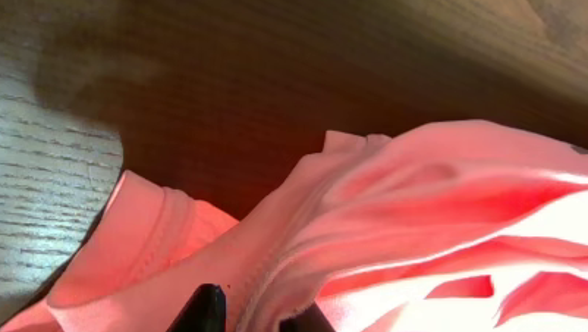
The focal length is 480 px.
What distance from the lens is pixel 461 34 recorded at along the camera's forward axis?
177mm

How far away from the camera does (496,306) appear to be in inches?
9.70

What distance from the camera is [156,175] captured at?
0.481 feet

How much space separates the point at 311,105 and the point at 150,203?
0.062 metres

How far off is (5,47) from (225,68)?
0.194 feet

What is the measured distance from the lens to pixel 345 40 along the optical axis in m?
0.154

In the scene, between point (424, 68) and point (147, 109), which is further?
point (424, 68)

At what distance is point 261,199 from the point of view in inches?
6.75

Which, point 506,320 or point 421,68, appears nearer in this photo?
point 421,68

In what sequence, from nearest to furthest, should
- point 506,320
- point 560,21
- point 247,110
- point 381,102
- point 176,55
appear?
1. point 176,55
2. point 247,110
3. point 381,102
4. point 560,21
5. point 506,320

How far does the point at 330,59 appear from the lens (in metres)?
0.156

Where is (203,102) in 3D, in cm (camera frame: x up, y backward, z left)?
(1.9, -14.1, 2.8)

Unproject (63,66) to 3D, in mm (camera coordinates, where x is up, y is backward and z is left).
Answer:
(26, -117, 60)

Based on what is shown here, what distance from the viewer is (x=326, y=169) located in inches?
6.72

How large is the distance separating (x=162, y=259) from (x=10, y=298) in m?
0.049

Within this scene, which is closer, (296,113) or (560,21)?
(296,113)

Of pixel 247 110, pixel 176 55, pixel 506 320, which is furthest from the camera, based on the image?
pixel 506 320

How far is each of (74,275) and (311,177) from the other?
85mm

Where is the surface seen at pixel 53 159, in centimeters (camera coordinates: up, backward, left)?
(0.2, -12.8, 6.8)

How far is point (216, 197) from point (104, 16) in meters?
0.071

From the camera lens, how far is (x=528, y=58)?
20.1 cm

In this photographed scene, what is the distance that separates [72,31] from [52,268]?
7.6cm

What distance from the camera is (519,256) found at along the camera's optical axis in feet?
0.714
